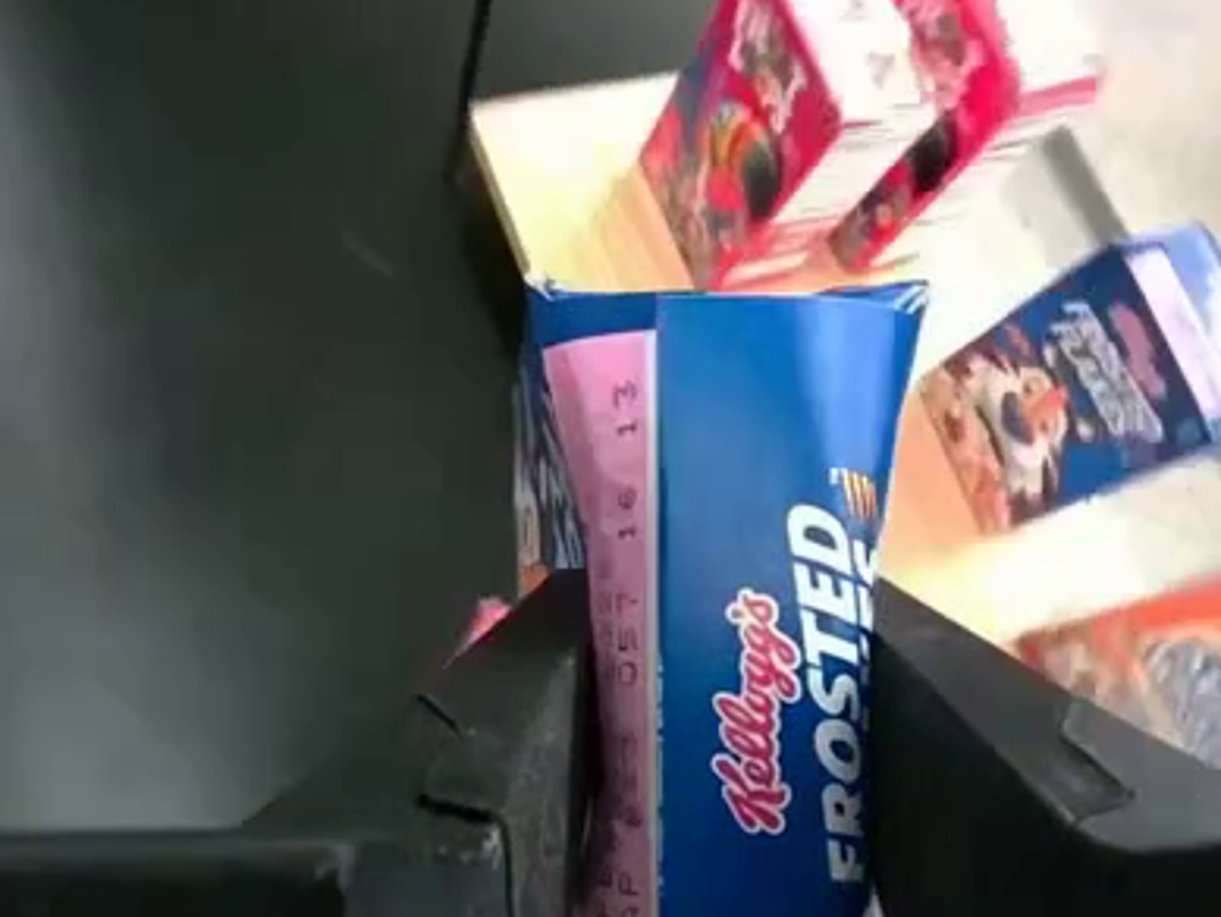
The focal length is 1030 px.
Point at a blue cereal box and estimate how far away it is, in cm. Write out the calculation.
Location: (1122, 378)
Endpoints: (1054, 281), (1142, 473)
Size in pixels = √((1142 − 1054)² + (473 − 281)²) = 211 px
True size ≈ 7.1 cm
Distance from the camera = focal length × true size / size in pixels = 1030 × 7.1 / 211 = 34.7 cm
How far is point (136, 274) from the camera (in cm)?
40.1
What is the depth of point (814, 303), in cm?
8.9
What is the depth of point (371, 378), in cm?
41.4
